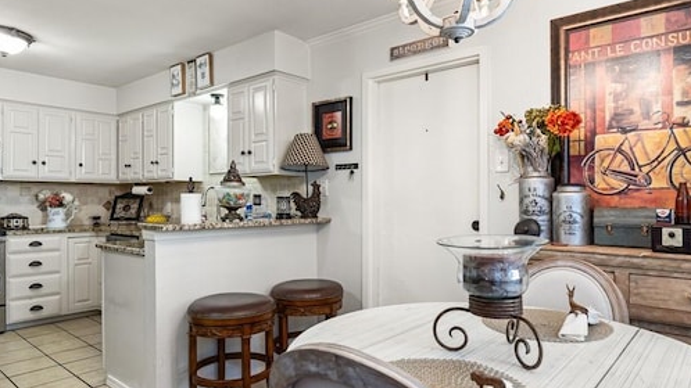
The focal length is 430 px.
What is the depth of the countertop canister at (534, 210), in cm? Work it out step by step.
Endpoints: (547, 174), (546, 239)
Physical size ≈ 35.0 cm
Apparent size = √((547 − 546)² + (239 − 174)²) = 65 px
Depth = focal length × physical size / apparent size = 430 × 35.0 / 65 = 231.5 cm
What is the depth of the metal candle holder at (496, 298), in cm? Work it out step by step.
Endpoints: (528, 235), (528, 370)
Physical size ≈ 35.3 cm
Apparent size = 370 − 235 = 135 px
Depth = focal length × physical size / apparent size = 430 × 35.3 / 135 = 112.4 cm
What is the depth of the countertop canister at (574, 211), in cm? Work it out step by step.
Endpoints: (571, 184), (571, 245)
Physical size ≈ 30.8 cm
Apparent size = 245 − 184 = 61 px
Depth = focal length × physical size / apparent size = 430 × 30.8 / 61 = 217.1 cm
